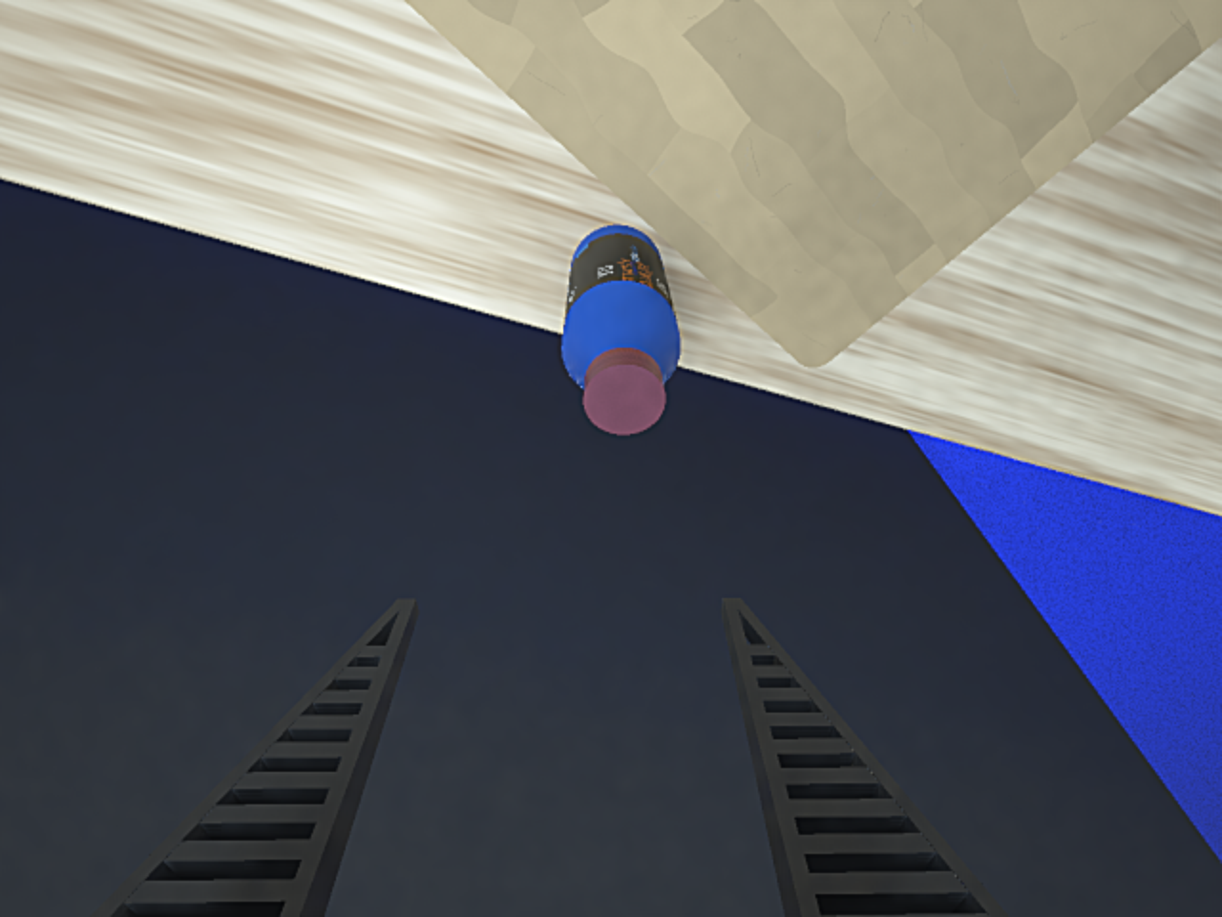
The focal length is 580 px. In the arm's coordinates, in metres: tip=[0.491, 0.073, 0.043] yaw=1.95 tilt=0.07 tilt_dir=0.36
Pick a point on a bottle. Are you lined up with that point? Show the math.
Bottle: at (619, 329)
Spot straight below the gripper: (584, 334)
Offset right in the picture ~ 0.013 m
Offset up in the picture ~ 0.005 m
Picture right, in the arm's axes = (cos(yaw), sin(yaw)) = (cos(1.95), sin(1.95)) = (-0.370, 0.929)
Picture up, in the arm's axes = (-sin(yaw), cos(yaw)) = (-0.929, -0.370)
Move = offset right * picture right + offset up * picture up = 0.013 * (-0.370, 0.929) + 0.005 * (-0.929, -0.370) = (-0.009, 0.010) m
Goal = tip + move = (0.491, 0.073) + (-0.009, 0.010) = (0.482, 0.083) m
Length of the move = sqrt((-0.009)**2 + 0.010**2) = 0.013 m
Lined up (within 0.02 m)? 0.013 < 0.02, so yes
